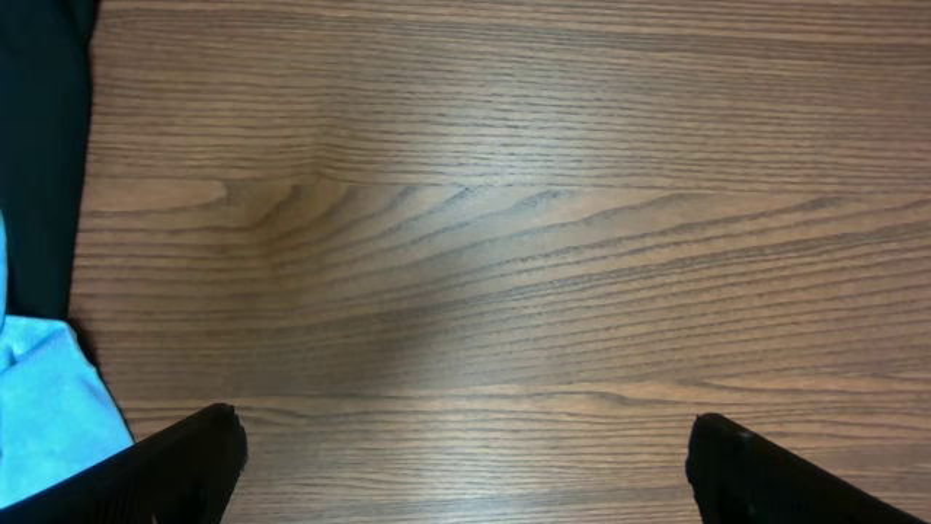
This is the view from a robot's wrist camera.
1. How far ahead of the fingertips, in the direction they point, is the dark fabric at (x=47, y=26)?
A. 8.7 cm B. 35.3 cm C. 17.6 cm D. 4.3 cm
C. 17.6 cm
2. Does the dark fabric at (x=47, y=26) appear on the left or right relative to the tool tip?
A. left B. right
A. left
3. You're trying to reach the cloth at (x=63, y=428). Move left or right?
A. left B. right
A. left
